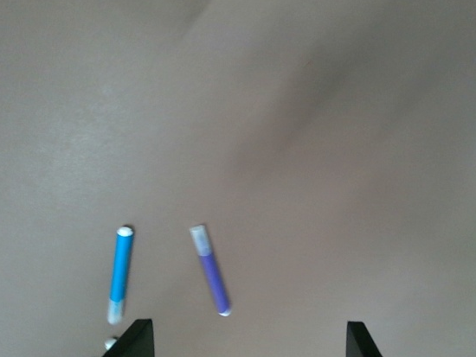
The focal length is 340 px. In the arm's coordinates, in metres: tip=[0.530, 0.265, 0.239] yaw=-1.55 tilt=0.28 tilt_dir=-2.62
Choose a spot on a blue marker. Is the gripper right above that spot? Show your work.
Blue marker: at (120, 271)
Where the gripper would land: (234, 184)
Offset right in the picture ~ -0.142 m
Offset up in the picture ~ -0.099 m
Picture right, in the arm's axes = (cos(yaw), sin(yaw)) = (cos(-1.55), sin(-1.55)) = (0.021, -1.000)
Picture up, in the arm's axes = (-sin(yaw), cos(yaw)) = (1.000, 0.021)
Move = offset right * picture right + offset up * picture up = -0.142 * (0.021, -1.000) + (-0.099) * (1.000, 0.021) = (-0.102, 0.140) m
New position = tip + move = (0.530, 0.265) + (-0.102, 0.140) = (0.428, 0.405) m
Length of the move = sqrt((-0.102)**2 + 0.140**2) = 0.173 m
Lined up (within 0.02 m)? 0.173 >= 0.02, so no
